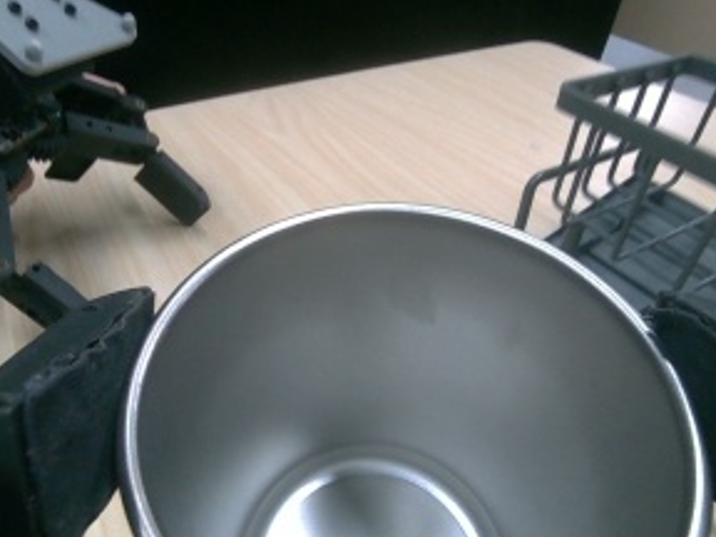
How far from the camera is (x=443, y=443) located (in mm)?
110

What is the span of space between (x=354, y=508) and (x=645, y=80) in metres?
0.229

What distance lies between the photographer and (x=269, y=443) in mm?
100

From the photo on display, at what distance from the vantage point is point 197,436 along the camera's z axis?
8.6 cm

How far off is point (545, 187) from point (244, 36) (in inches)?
23.87

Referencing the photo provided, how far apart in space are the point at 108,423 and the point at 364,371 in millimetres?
53

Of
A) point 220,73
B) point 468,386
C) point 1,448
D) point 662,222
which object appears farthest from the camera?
point 220,73

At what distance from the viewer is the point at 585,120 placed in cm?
21.4

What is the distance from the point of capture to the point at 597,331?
89 millimetres

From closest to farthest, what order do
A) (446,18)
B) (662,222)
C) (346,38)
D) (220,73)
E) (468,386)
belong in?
(468,386), (662,222), (220,73), (346,38), (446,18)

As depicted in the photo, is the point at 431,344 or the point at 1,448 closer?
the point at 1,448

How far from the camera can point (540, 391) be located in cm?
9.6

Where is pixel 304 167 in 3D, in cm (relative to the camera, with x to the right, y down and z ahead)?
(-3.6, -6.7, 36.1)

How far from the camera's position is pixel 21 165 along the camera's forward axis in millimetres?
229

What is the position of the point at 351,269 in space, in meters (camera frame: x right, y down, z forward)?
(-0.001, 0.000, 0.100)

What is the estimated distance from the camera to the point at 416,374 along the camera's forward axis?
110mm

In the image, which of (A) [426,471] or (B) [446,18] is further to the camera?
(B) [446,18]

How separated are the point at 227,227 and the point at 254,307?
222mm

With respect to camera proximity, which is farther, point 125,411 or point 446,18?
point 446,18

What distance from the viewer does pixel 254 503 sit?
0.318 feet

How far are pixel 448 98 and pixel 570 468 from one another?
1.367ft

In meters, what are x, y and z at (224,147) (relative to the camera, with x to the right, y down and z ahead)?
(-0.093, -0.084, 0.376)

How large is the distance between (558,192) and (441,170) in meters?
0.121
